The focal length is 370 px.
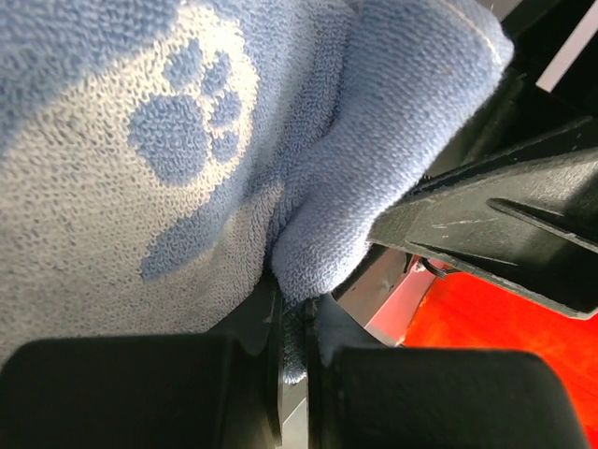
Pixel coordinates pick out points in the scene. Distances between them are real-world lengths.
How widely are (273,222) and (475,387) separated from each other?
0.090m

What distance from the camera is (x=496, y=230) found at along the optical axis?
0.109m

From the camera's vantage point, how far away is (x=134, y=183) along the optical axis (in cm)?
7.6

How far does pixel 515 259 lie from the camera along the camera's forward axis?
0.122 m

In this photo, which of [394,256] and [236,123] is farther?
[394,256]

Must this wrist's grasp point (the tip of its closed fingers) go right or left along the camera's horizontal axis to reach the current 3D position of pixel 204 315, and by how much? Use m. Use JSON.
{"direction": "left", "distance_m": 0.028}

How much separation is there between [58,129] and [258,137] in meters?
0.048

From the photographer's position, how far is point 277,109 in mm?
100

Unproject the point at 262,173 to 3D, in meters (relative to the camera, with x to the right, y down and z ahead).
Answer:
(-0.011, -0.016, 0.108)

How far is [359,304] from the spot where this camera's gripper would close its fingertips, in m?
0.202

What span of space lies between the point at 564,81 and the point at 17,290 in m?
0.190

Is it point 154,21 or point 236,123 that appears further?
point 236,123

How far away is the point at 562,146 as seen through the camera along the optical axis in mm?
96

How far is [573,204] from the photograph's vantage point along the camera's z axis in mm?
108

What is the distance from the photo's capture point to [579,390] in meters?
0.031

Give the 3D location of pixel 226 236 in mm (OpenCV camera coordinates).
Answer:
(-22, 2, 108)

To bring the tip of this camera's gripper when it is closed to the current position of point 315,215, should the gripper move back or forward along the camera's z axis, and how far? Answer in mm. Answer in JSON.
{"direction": "back", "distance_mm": 42}

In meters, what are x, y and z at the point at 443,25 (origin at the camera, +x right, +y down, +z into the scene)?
(0.033, -0.047, 0.084)

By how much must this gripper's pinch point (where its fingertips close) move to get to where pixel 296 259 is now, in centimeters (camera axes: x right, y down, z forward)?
(0.1, -1.0, -3.8)

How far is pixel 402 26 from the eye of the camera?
0.087 metres

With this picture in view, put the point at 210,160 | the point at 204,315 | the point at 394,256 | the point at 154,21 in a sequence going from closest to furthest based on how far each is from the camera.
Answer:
the point at 154,21 → the point at 210,160 → the point at 204,315 → the point at 394,256

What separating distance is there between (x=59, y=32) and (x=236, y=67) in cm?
3.5

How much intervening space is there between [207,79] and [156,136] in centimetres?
1.7

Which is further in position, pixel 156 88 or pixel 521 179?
pixel 521 179

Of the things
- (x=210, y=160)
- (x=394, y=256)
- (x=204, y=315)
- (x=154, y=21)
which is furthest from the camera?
(x=394, y=256)

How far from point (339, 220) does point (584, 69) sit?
0.122 m

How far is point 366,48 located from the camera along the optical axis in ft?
0.306
